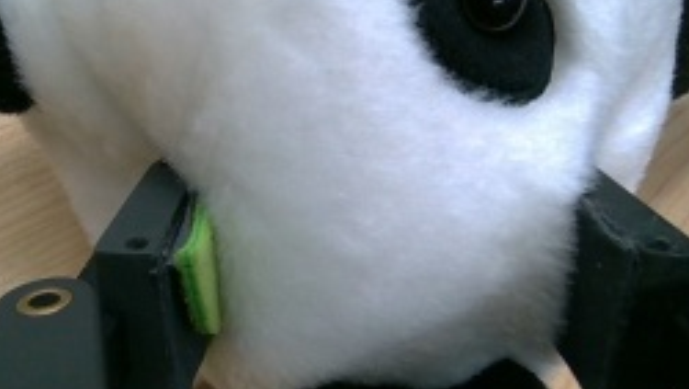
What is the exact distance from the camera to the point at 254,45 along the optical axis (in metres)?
0.079

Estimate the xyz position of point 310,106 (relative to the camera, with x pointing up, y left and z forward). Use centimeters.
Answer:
(1.2, 0.5, 7.9)

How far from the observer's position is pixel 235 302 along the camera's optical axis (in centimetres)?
8.4

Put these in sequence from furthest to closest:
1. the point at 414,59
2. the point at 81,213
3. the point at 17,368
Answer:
1. the point at 81,213
2. the point at 414,59
3. the point at 17,368

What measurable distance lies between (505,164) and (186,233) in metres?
0.044

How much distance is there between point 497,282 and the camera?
0.078 metres

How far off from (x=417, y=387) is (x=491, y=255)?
0.021m

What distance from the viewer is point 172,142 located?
84 millimetres

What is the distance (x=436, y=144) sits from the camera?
8.1 cm

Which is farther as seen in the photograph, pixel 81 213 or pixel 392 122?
pixel 81 213

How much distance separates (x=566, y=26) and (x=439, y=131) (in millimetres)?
24

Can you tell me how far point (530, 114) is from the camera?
83 mm

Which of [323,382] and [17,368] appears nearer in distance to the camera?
[17,368]

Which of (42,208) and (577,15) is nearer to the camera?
(577,15)

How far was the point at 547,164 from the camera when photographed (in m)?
0.077

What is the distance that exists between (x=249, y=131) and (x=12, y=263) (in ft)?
0.261

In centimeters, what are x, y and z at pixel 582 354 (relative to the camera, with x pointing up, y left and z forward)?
(-2.1, -3.1, 8.1)

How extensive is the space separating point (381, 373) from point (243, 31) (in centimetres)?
4.9

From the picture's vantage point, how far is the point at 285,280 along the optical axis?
0.078 meters

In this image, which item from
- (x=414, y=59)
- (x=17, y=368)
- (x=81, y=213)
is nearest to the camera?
(x=17, y=368)

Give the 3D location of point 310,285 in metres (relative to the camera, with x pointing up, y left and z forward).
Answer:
(-0.012, 0.005, 0.081)

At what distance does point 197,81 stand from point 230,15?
0.012 m

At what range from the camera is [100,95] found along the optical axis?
0.093 metres
